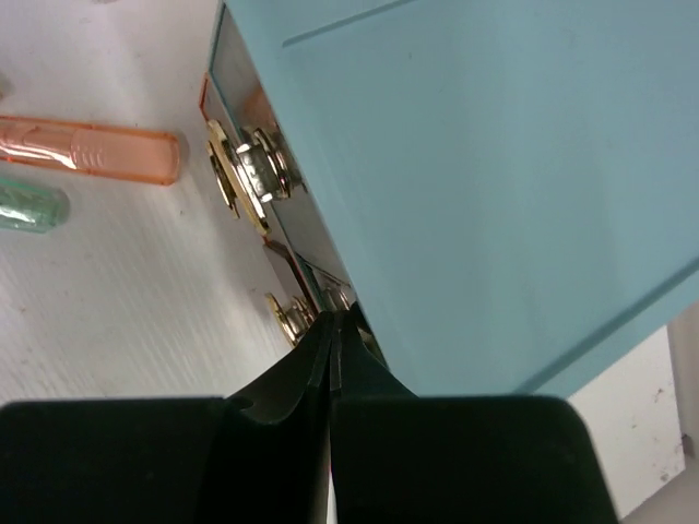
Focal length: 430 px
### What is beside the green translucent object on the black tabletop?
The tabletop is white; an orange translucent object is beside it.

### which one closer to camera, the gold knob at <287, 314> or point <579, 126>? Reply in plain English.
Point <579, 126> is nearer.

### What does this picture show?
A black gripper reaches toward metal fittings on the side of a light blue panel or box, with orange and green translucent objects lying on a white surface nearby.

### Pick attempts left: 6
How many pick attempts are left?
6 pick attempts

